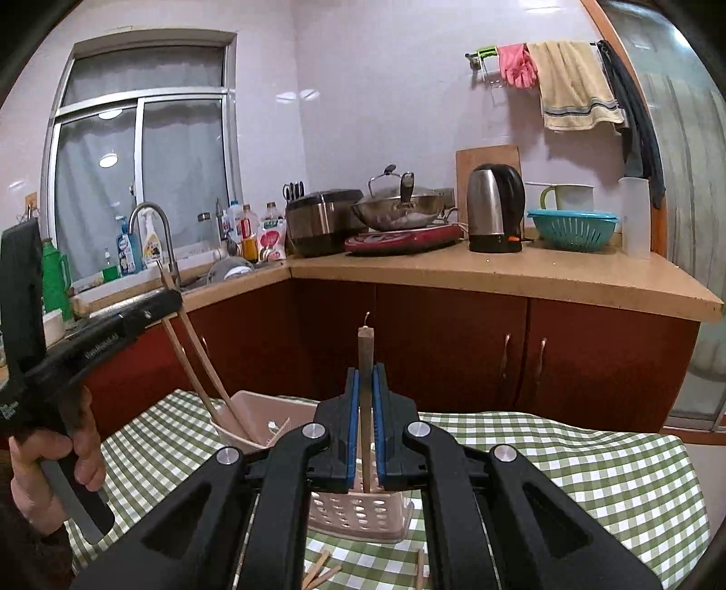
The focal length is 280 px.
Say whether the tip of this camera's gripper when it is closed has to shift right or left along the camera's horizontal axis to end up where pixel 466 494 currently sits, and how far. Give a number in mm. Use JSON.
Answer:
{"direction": "right", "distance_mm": 21}

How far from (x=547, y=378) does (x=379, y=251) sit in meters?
0.546

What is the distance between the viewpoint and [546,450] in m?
0.280

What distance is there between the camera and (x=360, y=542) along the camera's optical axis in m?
0.216

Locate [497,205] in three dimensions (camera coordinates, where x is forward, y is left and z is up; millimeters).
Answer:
(602, -326, 250)

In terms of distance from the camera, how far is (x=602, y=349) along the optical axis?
1.160 feet

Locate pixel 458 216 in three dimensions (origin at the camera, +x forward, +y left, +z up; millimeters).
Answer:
(1009, -363, 354)

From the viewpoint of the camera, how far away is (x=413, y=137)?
1032mm

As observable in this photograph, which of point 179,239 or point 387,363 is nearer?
point 387,363

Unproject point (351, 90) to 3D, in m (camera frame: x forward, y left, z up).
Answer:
(1.128, 0.071, 1.120)

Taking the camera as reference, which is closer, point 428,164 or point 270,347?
point 270,347

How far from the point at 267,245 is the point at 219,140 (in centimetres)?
86.5

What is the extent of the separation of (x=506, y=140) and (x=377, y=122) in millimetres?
621

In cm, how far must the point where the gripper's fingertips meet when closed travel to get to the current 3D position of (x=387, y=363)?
61.5

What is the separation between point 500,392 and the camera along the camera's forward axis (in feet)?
1.730

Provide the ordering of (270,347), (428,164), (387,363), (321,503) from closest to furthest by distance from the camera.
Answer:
(321,503)
(387,363)
(270,347)
(428,164)

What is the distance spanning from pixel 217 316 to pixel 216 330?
0.041 m

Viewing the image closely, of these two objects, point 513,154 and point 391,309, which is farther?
point 513,154

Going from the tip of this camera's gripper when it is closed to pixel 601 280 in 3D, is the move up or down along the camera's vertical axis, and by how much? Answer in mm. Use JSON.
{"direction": "up", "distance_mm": 80}

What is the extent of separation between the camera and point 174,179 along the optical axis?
1.126 metres

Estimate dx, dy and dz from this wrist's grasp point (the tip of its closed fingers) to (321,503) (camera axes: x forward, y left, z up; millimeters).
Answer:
(78, 42, -144)

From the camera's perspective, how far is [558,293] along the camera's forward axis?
1.248 ft

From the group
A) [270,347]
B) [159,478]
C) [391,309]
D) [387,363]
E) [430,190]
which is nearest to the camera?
[159,478]

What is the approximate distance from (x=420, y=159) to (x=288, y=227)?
2.035 feet

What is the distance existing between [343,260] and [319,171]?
0.933 m

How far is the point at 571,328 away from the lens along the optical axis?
1.278 ft

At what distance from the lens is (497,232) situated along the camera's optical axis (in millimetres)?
617
